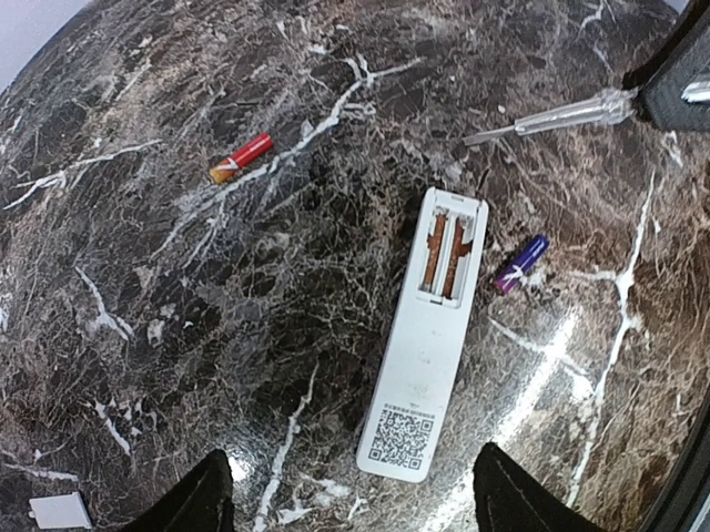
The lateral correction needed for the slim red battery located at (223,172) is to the left.
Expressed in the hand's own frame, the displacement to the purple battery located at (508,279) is 8cm to the right, 0cm up and 11cm forward.
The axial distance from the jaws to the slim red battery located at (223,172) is 16cm.
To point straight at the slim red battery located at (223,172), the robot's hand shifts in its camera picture up.
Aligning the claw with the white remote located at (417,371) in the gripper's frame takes 3cm to the right and 3cm down.
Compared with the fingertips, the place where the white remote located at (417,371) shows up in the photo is higher.
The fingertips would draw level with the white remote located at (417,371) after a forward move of 8cm.
